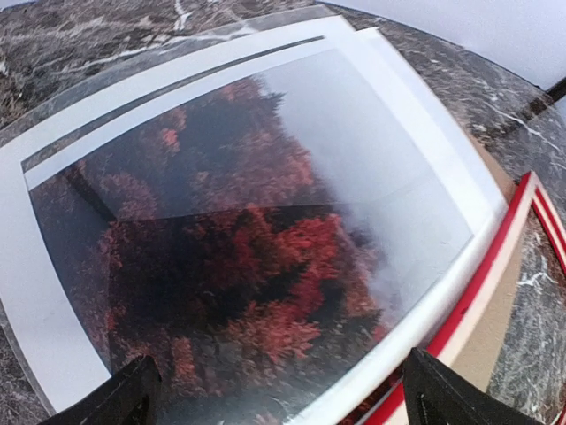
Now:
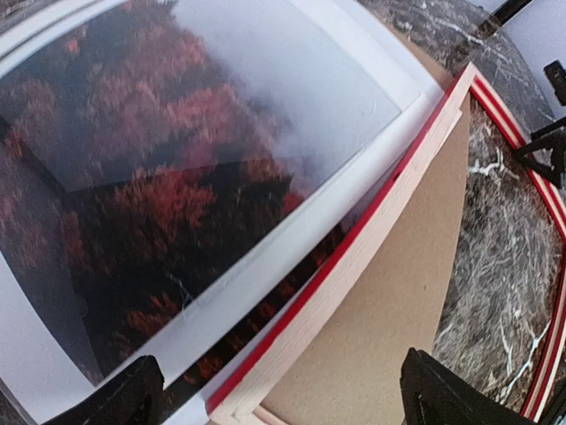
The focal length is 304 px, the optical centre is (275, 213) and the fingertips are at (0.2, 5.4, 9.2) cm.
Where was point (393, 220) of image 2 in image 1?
[456, 351]
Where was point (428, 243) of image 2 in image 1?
[476, 360]
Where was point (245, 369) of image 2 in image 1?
out of view
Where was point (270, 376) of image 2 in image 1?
out of view
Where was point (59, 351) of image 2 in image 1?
out of view
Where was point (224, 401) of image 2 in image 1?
out of view
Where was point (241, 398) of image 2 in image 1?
out of view
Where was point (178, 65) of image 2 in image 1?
[287, 185]
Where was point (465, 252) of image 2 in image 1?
[502, 362]
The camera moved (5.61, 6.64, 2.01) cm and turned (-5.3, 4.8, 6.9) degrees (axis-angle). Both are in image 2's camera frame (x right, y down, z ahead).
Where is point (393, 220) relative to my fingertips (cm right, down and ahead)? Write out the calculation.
Match in image 1: (456, 351)
Lens distortion: too large to triangulate
Estimated depth ~ 18.6 cm
Right of the camera ~ 7.6 cm
Down from the camera ~ 0.4 cm
Offset = (right, down, depth) - fingertips = (7.6, 0.4, 18.6) - (0.2, 5.4, 9.2) = (7.4, -5.0, 9.4) cm
Between the fingers? no
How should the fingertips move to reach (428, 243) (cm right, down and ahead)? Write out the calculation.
Match in image 1: (476, 360)
Lens distortion: too large to triangulate
Estimated depth ~ 21.7 cm
Right of the camera ~ 12.0 cm
Down from the camera ~ 2.3 cm
Offset = (right, down, depth) - fingertips = (12.0, 2.3, 21.7) - (0.2, 5.4, 9.2) = (11.8, -3.1, 12.5) cm
Between the fingers? no
